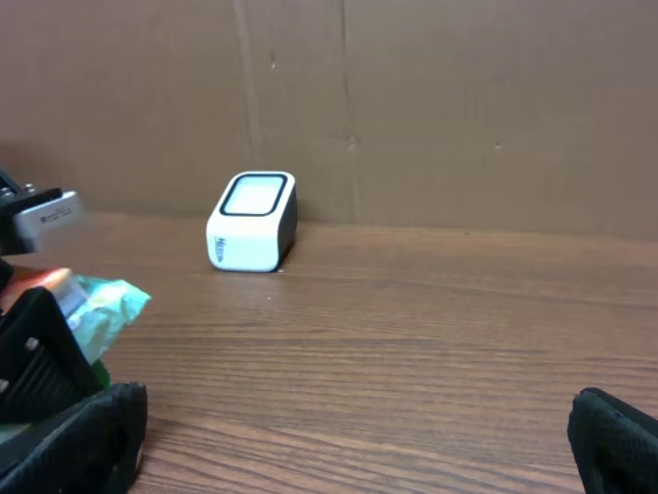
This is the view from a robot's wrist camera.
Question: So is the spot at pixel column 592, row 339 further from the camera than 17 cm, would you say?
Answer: Yes.

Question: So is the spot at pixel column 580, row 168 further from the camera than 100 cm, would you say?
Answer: No.

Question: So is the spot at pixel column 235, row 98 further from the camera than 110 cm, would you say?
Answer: No.

